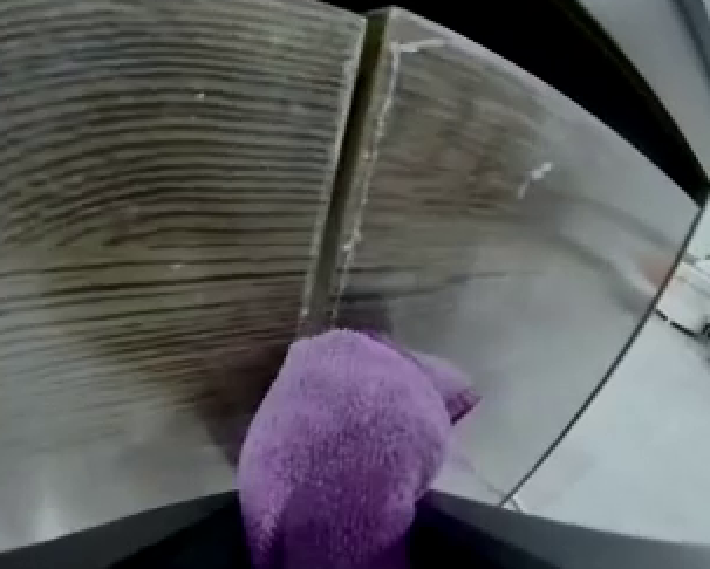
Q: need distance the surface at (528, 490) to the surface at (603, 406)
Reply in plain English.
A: It's about 616 mm.
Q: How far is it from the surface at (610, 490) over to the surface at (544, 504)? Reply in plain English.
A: Just about 258 mm.
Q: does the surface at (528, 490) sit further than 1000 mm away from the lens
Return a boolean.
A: false
